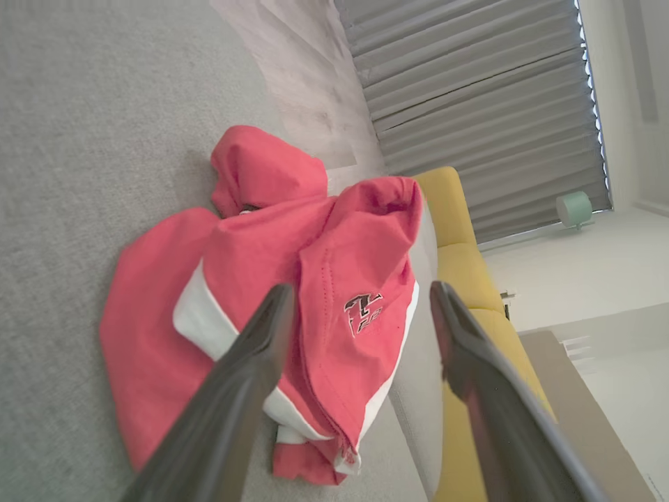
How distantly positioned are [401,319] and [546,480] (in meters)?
0.246

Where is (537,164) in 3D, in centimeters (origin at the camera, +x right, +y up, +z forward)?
(196.2, 84.3, 317.3)

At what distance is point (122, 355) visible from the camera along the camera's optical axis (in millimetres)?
130

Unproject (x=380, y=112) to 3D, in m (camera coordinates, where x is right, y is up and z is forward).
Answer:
(0.455, 1.370, 3.401)

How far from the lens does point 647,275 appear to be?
185.4 centimetres

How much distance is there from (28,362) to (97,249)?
1.94 inches

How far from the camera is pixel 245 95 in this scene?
315 mm

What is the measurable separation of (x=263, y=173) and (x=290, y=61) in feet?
5.367

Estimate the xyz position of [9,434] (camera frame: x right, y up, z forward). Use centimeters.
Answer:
(-10.1, -5.7, 10.4)

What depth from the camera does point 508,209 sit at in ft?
10.985

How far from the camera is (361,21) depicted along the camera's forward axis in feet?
10.553

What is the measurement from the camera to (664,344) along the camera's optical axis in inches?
63.70

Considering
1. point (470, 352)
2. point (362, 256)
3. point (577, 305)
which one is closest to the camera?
point (470, 352)

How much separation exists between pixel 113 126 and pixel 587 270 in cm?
270.0

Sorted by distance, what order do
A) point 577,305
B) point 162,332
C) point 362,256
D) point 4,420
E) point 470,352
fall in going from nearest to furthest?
1. point 470,352
2. point 4,420
3. point 162,332
4. point 362,256
5. point 577,305

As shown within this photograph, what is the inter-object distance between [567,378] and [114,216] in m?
1.761

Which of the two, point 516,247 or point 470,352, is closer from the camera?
point 470,352

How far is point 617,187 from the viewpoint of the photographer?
9.858 ft

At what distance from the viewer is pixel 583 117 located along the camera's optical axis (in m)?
2.976

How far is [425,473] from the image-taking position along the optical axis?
0.695 m

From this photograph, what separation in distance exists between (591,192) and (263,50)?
3.294m

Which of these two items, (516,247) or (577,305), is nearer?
(577,305)

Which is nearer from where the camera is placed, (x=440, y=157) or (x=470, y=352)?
(x=470, y=352)
